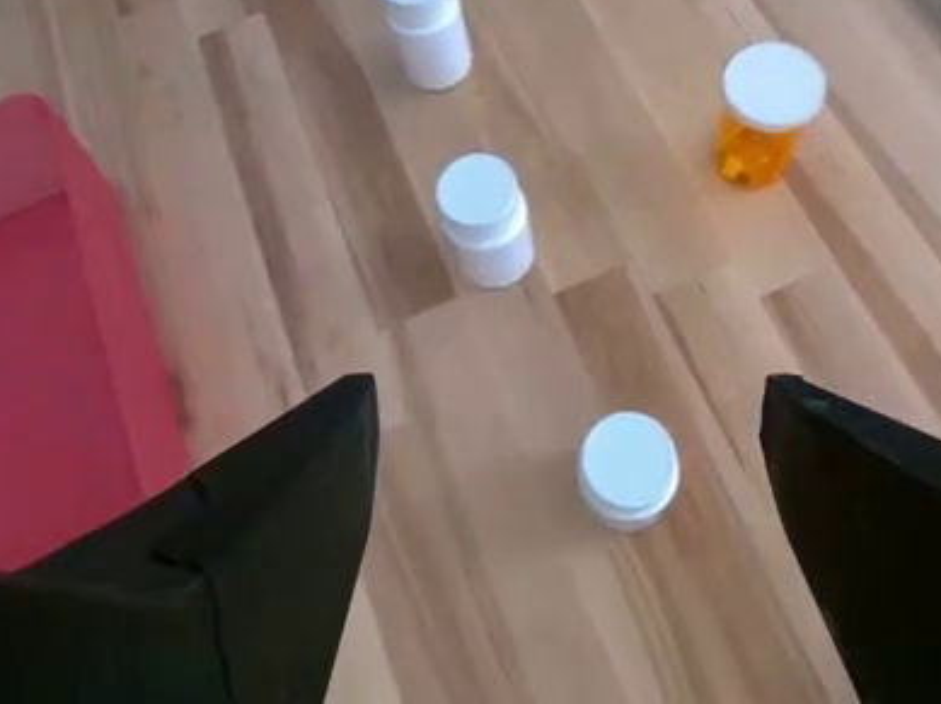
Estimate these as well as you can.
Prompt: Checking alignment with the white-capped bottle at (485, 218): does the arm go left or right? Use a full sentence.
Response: The white-capped bottle at (485, 218) lies to the gripper's left.

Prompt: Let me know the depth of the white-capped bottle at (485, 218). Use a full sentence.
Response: Along the camera's viewing axis, the white-capped bottle at (485, 218) is 33.6 centimetres out.

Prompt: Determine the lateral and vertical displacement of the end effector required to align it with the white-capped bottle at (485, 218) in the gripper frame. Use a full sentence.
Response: To center the white-capped bottle at (485, 218) on the tool axis, the gripper moves 2.1 centimetres left and 4.3 centimetres down.

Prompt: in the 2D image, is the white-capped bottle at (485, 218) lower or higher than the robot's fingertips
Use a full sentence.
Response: The white-capped bottle at (485, 218) is higher in the 2D image.

